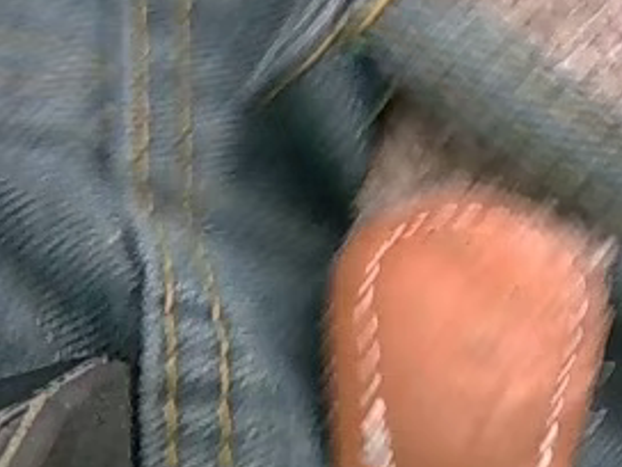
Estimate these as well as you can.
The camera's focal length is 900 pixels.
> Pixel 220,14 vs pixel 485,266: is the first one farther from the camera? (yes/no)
Yes.
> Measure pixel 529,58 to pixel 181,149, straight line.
Straight line: 0.04 m.
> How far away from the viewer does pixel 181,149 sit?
Approximately 0.11 m.
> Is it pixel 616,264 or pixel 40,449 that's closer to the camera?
Pixel 40,449 is nearer.
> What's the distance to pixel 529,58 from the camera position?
0.11 m.
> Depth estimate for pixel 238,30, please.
Depth: 0.12 m.
